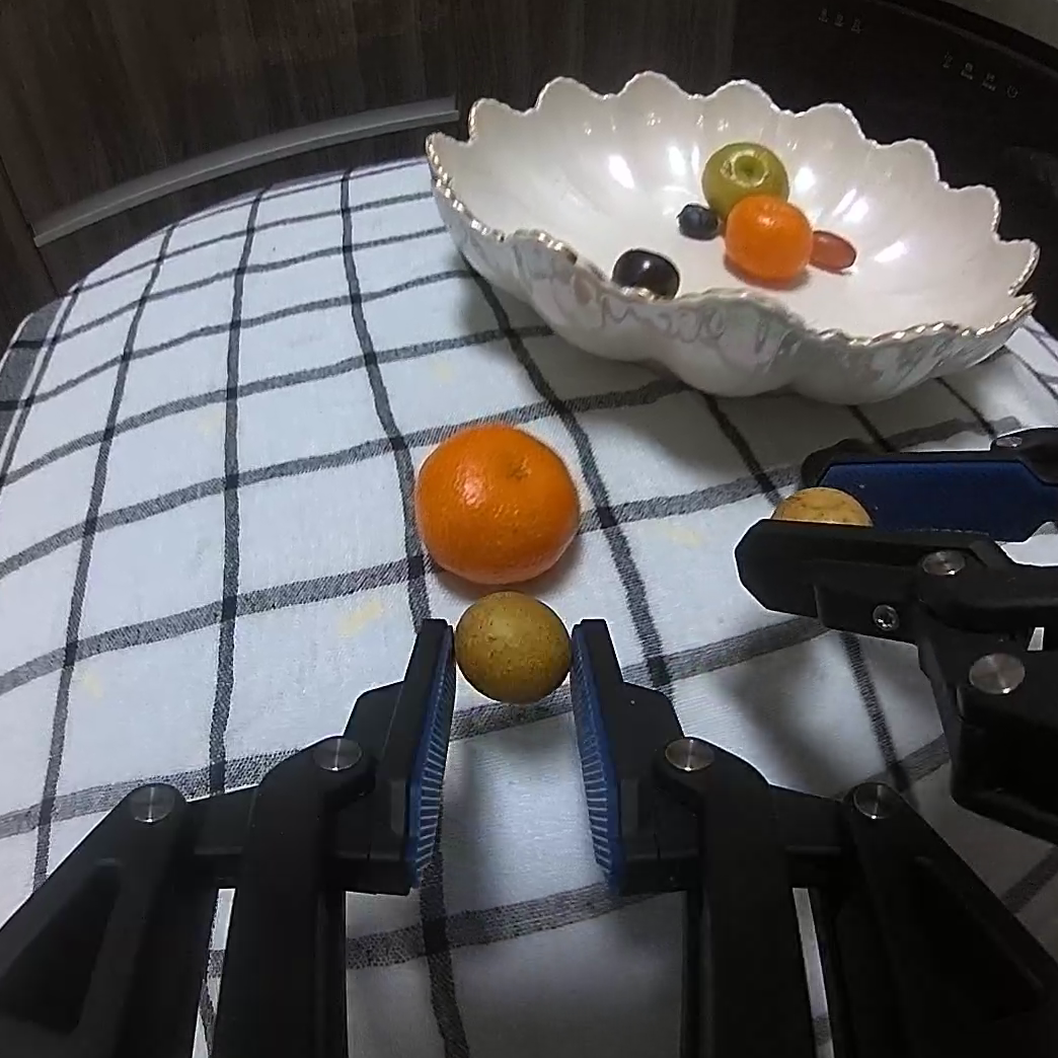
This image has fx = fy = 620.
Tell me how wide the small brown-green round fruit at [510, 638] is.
Approximately 2.3 cm
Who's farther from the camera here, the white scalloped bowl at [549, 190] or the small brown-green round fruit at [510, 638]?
The white scalloped bowl
